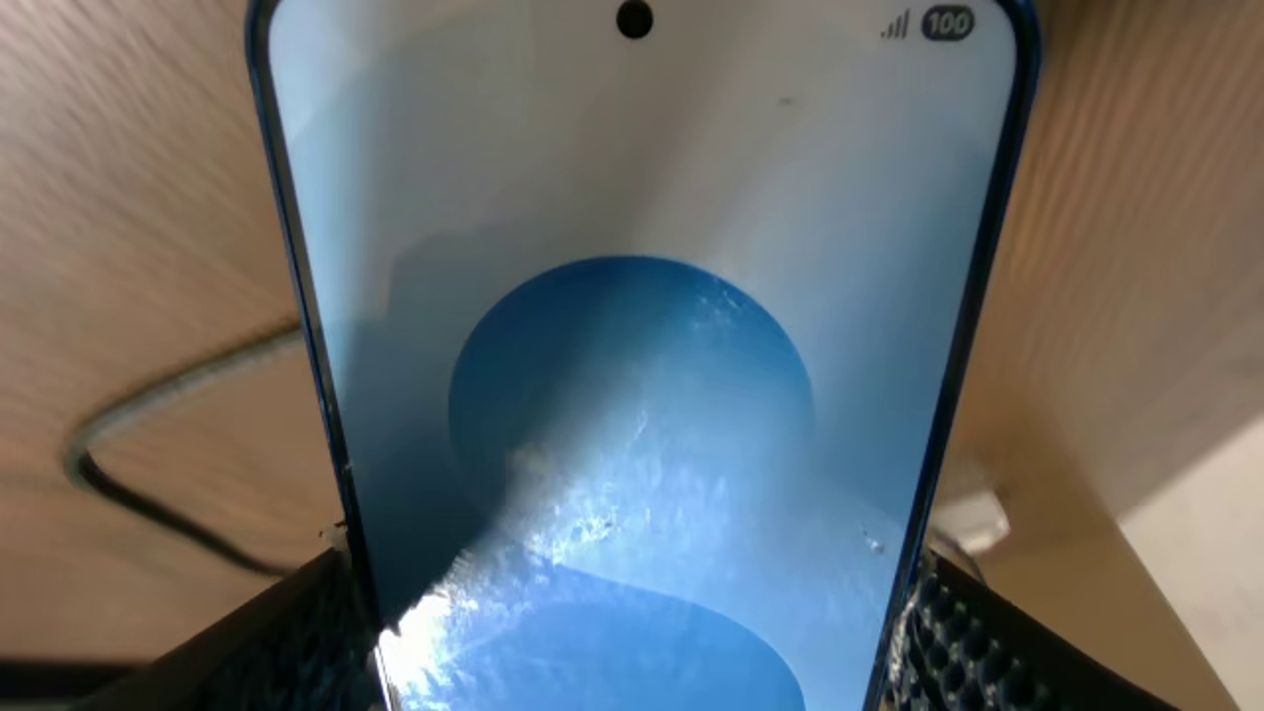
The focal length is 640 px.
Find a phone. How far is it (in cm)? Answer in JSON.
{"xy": [642, 204], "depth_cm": 6.4}
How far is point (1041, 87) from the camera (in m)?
0.145
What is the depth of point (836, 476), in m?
0.077
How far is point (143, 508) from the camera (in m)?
0.221
